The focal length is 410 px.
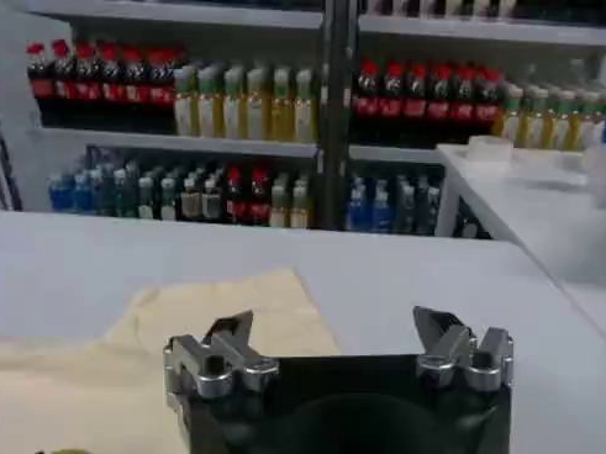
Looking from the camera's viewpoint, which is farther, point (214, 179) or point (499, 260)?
point (214, 179)

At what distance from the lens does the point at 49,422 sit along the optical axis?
269 mm

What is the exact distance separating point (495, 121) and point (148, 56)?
1.059 m

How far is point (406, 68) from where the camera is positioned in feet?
3.963

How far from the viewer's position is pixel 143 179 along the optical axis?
135.5 cm

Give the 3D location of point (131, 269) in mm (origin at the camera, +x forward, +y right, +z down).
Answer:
(441, -181, 45)

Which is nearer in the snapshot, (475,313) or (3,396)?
(3,396)

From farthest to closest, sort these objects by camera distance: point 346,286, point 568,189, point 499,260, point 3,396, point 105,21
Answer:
point 105,21, point 568,189, point 499,260, point 346,286, point 3,396

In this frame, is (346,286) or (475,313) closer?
(475,313)

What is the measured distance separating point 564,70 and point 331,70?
3.082ft

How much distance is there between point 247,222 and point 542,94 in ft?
3.218

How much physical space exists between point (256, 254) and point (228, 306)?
0.101 metres

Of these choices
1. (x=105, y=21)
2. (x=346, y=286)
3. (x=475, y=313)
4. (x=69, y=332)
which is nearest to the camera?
(x=69, y=332)

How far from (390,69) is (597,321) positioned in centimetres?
98.2

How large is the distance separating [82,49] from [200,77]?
38.2 cm

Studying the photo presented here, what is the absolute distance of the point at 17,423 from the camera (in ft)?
0.878

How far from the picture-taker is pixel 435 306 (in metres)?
0.397

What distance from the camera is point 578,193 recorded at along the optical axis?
0.744 m

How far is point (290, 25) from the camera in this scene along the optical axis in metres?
1.150

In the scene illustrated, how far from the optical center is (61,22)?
1.490 meters

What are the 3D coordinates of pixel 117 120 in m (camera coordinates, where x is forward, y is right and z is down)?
(1.304, -0.574, -0.331)

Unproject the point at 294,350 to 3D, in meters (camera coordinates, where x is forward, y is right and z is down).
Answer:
(0.335, -0.007, 0.102)

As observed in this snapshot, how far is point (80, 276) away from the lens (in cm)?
42.6
